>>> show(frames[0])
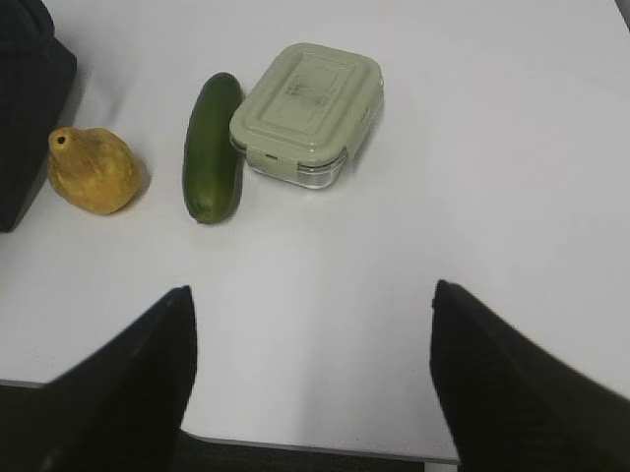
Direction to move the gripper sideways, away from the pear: right.
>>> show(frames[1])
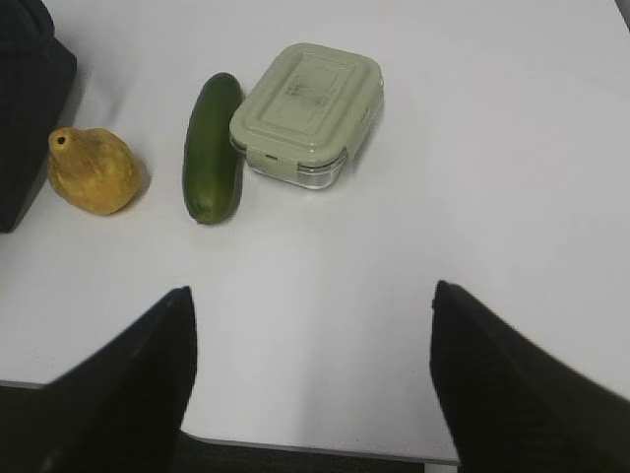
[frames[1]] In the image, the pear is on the left.
